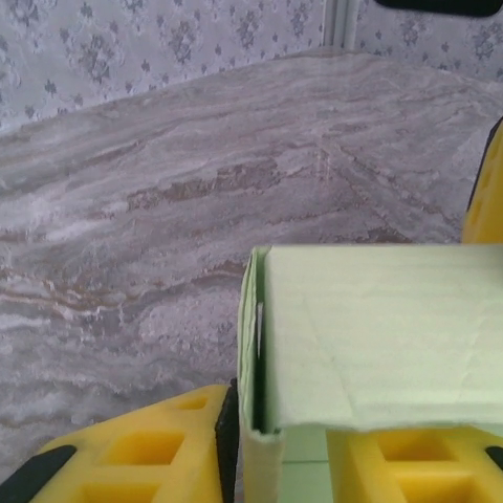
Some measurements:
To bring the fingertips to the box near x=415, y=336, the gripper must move 0.9 in right, 1.1 in up and 0.5 in back.
